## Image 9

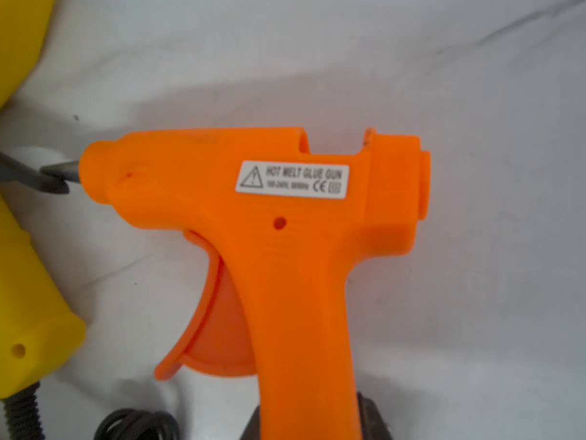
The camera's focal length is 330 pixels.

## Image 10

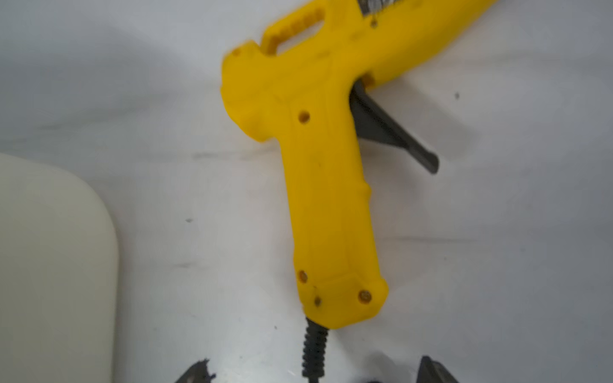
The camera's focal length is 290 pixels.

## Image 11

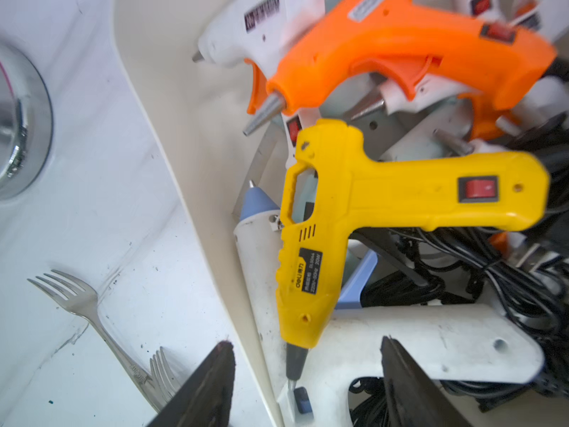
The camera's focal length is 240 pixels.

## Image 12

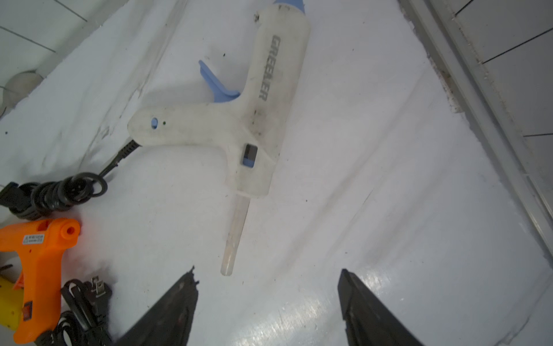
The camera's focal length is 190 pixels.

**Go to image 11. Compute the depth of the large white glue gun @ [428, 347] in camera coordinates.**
124mm

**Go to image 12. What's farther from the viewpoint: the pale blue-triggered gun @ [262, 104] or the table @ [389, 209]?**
the table

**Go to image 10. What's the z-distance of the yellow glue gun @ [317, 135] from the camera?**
108mm

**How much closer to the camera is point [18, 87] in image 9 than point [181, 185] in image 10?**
29mm

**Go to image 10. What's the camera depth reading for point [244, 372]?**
130mm

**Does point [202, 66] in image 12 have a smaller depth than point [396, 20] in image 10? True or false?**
false

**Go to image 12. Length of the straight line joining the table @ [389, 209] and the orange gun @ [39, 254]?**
351mm

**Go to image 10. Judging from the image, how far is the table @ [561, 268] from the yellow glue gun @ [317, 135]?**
100mm

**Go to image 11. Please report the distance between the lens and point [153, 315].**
237mm

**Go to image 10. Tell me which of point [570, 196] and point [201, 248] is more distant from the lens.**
point [201, 248]

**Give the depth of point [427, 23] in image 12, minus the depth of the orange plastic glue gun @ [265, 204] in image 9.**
84mm

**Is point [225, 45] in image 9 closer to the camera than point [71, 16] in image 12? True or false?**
true

